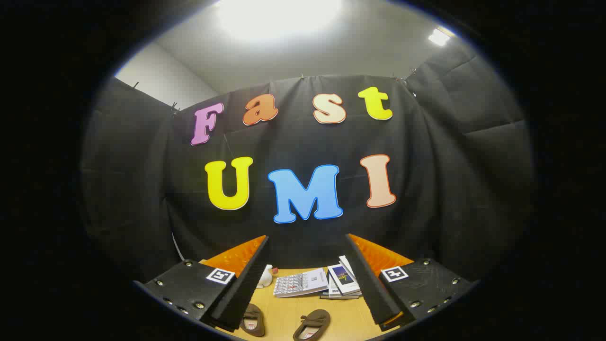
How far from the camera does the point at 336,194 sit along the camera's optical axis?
2.747 ft

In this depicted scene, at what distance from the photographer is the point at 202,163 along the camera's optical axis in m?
0.88

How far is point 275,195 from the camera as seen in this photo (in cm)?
85.0

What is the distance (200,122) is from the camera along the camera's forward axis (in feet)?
3.00

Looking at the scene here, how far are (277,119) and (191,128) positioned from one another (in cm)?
72.7

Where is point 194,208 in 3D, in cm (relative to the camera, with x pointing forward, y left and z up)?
(85.0, 78.2, -25.0)

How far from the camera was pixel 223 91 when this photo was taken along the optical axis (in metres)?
1.66

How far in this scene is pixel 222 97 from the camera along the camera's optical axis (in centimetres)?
94.2

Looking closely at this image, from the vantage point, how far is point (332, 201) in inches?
32.74

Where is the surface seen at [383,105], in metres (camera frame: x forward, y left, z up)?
(0.919, -0.548, 0.587)

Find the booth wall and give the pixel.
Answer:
(454, 189)

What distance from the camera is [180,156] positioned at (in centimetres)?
89.2

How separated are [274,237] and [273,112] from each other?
88.6cm

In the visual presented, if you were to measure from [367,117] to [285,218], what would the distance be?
0.87 meters

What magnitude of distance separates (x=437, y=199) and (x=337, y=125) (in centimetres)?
92.4
